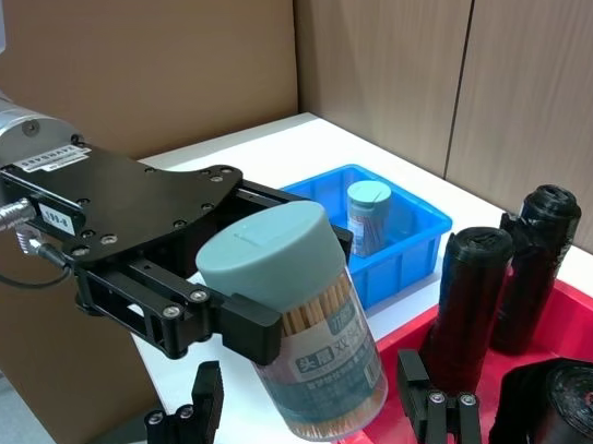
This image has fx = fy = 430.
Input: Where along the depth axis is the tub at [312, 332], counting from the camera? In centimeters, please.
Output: 14.1 cm.
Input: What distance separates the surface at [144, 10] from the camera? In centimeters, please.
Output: 68.6 cm.
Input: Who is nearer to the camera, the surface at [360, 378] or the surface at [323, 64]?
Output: The surface at [360, 378].
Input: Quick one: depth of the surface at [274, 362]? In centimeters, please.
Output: 14.6 cm.
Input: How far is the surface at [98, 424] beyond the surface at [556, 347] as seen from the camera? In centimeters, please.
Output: 60.8 cm.
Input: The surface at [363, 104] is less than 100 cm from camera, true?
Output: Yes.
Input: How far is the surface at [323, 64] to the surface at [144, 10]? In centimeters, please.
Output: 32.4 cm.
